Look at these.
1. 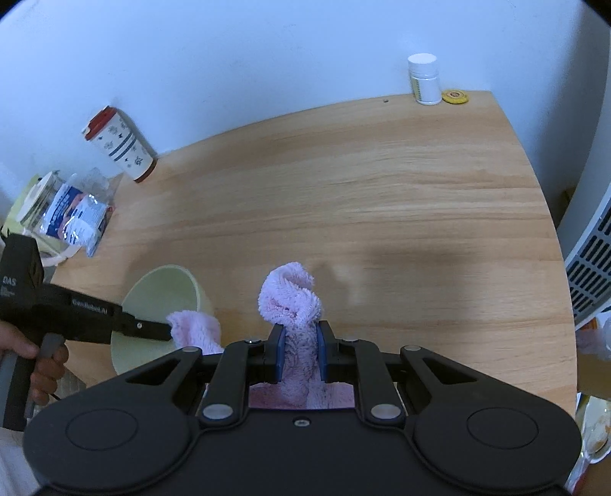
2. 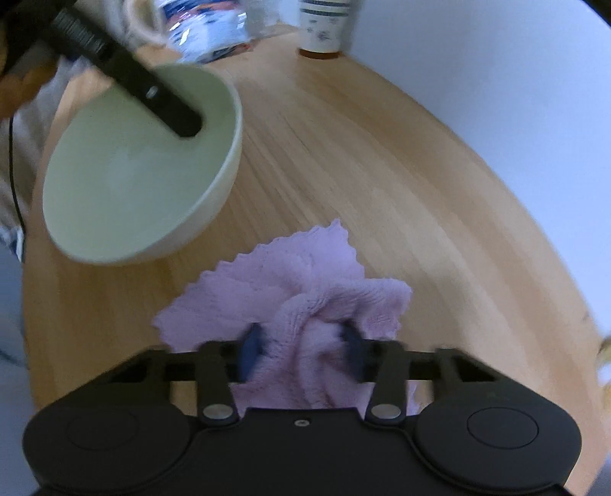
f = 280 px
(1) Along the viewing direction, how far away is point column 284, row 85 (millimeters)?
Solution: 264 mm
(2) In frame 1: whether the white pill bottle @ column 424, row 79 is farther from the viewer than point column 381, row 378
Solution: yes
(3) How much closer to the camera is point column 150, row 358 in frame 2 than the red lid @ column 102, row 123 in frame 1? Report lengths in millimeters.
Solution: 337 mm
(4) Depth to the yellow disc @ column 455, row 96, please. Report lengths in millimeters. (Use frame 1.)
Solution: 312 mm
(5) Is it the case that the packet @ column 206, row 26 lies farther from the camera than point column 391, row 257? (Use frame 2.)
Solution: yes
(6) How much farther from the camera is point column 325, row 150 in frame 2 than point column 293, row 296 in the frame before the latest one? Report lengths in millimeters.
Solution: 78 mm
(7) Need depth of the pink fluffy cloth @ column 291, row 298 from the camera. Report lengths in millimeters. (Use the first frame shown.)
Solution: 132 mm
